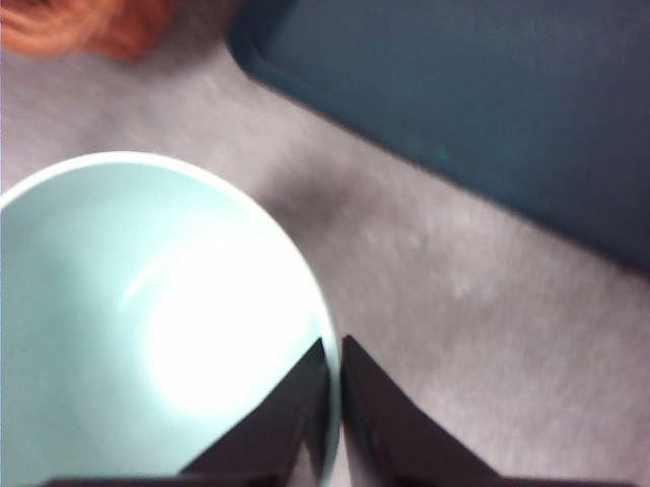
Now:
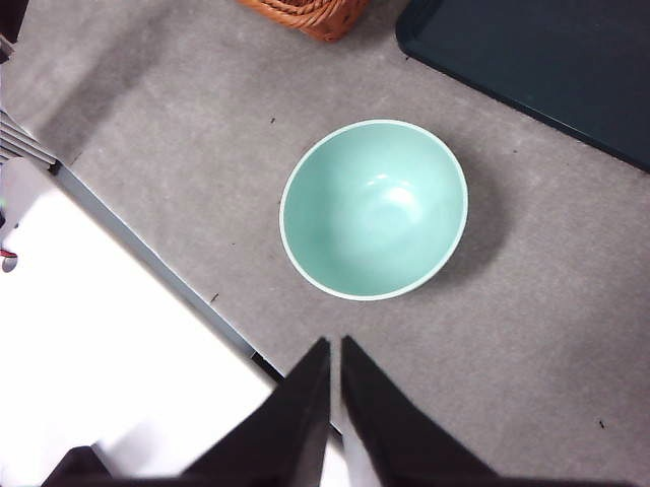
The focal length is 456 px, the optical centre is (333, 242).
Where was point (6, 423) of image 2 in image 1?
out of view
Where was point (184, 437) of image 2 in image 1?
out of view
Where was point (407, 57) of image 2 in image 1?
[254, 86]
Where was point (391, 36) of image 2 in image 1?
[225, 51]
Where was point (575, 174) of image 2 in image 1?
[519, 276]
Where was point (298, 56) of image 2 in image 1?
[83, 84]
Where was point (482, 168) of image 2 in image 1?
[381, 270]
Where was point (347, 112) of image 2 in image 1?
hidden
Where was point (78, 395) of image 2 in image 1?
out of view
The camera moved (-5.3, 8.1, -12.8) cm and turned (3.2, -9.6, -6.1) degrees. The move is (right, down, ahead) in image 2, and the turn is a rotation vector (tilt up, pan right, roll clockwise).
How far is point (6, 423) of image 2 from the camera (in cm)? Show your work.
Match in image 1: out of view, so can't triangulate
Estimated depth ≈ 39.1 cm
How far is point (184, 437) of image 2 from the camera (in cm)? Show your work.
Match in image 1: out of view, so can't triangulate
Estimated depth ≈ 33.8 cm
